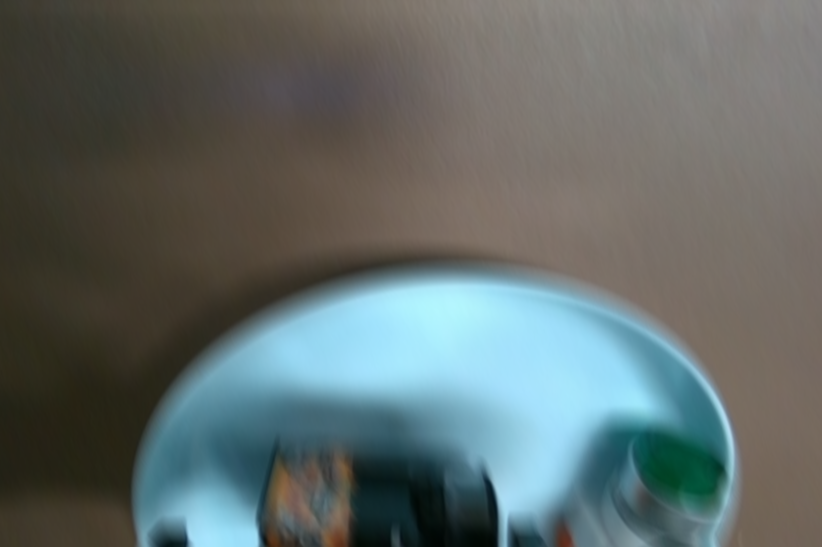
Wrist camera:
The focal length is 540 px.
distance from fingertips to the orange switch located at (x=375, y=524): 2 centimeters
